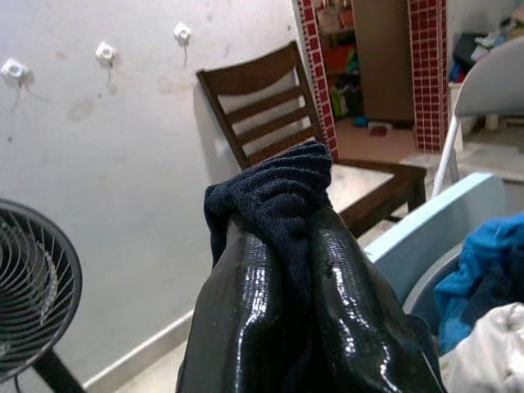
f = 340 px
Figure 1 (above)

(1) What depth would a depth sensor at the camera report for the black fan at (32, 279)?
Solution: 48.6 centimeters.
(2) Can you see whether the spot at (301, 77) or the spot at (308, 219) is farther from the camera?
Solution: The spot at (301, 77).
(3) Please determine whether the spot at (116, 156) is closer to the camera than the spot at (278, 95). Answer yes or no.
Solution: Yes.
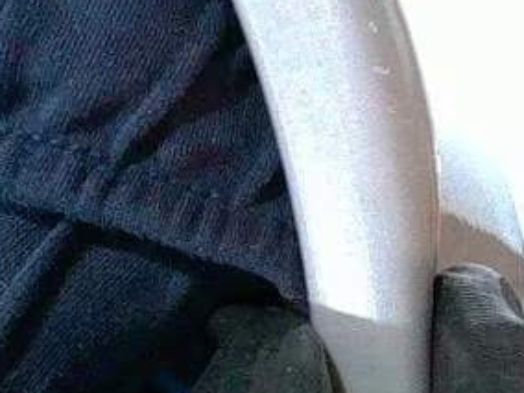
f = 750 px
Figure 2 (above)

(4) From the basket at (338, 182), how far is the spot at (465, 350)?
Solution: 2.3 centimeters.
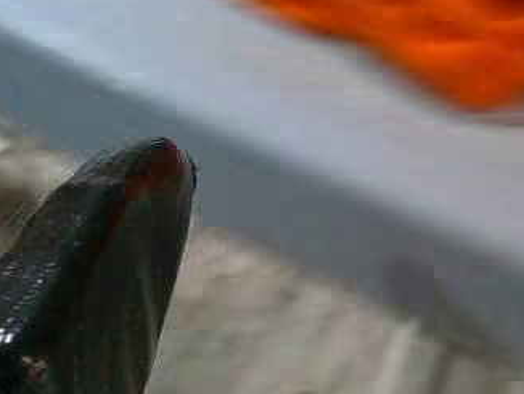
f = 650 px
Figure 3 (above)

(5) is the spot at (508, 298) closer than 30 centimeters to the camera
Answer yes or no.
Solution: Yes.
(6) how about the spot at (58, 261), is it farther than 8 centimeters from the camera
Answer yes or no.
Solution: No.
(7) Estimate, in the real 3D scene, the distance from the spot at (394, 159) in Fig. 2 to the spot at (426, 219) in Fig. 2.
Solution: 0.8 centimeters.
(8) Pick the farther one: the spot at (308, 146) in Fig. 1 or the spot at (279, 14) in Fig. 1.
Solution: The spot at (279, 14) in Fig. 1.
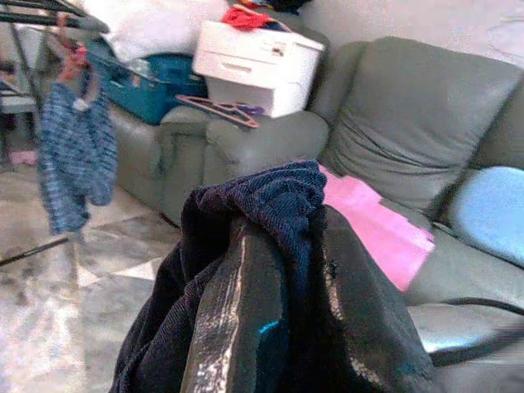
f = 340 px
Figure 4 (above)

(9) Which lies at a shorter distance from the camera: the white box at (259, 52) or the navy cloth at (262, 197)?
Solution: The navy cloth.
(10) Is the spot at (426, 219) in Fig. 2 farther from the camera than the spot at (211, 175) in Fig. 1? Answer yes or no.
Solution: No.
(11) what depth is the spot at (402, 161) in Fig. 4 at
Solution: 115.6 centimeters.
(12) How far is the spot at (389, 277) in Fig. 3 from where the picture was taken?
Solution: 16.9 centimeters.
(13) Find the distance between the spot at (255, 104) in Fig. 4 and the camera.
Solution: 119.6 centimeters.
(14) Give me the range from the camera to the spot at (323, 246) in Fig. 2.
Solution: 8.3 centimeters.
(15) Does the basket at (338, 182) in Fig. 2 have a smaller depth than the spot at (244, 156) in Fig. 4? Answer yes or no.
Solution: Yes.
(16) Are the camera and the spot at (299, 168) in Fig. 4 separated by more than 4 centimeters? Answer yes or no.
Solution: Yes.
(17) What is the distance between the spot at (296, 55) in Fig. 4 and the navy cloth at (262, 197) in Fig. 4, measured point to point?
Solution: 116.5 centimeters.
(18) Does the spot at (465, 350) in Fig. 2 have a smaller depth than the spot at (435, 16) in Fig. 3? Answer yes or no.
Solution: Yes.
